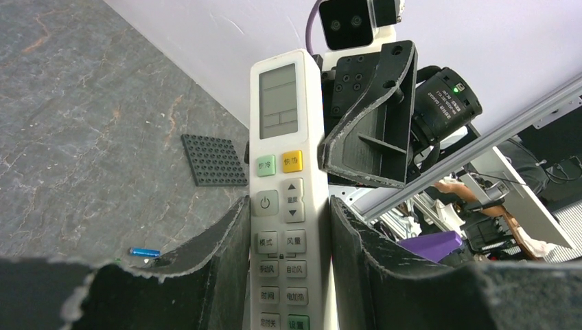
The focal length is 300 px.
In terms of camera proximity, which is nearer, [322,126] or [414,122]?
[322,126]

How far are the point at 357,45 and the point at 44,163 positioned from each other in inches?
18.25

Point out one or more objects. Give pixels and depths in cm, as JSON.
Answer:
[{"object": "longer slim white remote", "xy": [285, 158], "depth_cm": 13.9}, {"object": "dark studded plate", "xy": [214, 160], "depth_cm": 64.8}]

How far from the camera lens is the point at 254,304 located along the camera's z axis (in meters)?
0.069

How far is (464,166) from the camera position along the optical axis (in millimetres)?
935

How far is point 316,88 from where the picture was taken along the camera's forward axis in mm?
151

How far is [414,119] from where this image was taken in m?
0.272

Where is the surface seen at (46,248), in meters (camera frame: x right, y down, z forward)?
(-0.315, 0.105, 0.369)

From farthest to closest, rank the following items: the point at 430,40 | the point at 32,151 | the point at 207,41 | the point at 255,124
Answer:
the point at 207,41 > the point at 430,40 > the point at 32,151 > the point at 255,124

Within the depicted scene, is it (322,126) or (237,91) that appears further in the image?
(237,91)

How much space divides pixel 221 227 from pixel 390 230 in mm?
972

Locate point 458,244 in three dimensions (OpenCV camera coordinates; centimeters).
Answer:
(45.5, 22.2, 82.1)

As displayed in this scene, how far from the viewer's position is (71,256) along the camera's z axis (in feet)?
1.254

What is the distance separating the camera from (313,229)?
10.1 centimetres

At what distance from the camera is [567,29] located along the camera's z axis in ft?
2.020

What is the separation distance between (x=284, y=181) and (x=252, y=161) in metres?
0.022

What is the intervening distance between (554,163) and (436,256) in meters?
0.419

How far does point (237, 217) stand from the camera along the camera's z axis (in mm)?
112
